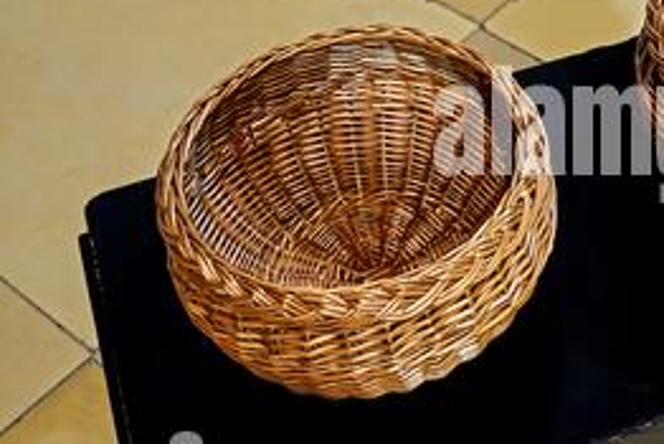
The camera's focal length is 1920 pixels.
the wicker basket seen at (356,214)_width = 0.25 m
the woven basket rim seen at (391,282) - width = 0.23 m
